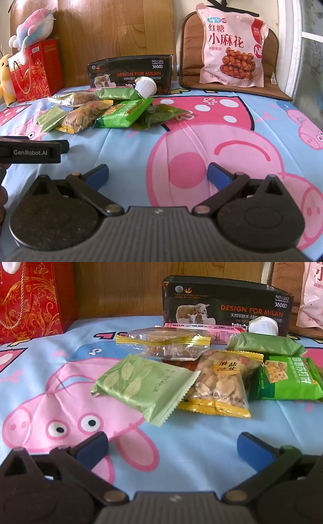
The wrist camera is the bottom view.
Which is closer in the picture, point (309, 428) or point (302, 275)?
point (309, 428)

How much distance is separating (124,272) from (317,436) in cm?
42.8

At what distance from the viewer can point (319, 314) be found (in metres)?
0.318

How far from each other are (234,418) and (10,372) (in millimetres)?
290

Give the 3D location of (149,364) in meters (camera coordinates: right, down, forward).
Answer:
(-0.011, -0.026, 0.188)

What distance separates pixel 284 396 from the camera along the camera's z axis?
16.6 cm

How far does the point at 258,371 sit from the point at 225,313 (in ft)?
0.411

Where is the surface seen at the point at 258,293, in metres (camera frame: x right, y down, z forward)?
(0.134, -0.139, 0.241)

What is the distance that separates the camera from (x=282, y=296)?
0.235 metres

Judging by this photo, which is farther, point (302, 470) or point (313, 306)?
point (313, 306)

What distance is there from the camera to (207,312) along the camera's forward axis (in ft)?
0.888

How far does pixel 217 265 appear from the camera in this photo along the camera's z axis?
1.181 ft

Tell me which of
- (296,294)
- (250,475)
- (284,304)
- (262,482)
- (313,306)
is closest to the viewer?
(262,482)

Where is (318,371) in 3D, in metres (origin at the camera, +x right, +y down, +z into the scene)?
(0.193, -0.026, 0.199)

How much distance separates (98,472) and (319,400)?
0.220 meters

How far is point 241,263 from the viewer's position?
351 millimetres

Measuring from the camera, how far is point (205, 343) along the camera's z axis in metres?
0.176

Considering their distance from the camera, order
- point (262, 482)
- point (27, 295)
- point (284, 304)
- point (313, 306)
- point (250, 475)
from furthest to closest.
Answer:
point (313, 306) → point (27, 295) → point (284, 304) → point (250, 475) → point (262, 482)

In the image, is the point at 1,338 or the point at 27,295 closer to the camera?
the point at 27,295

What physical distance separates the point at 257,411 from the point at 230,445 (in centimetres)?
4.8

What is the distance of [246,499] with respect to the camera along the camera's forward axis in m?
0.056

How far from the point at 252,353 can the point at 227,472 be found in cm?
12.5

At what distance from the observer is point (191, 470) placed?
13.0 centimetres
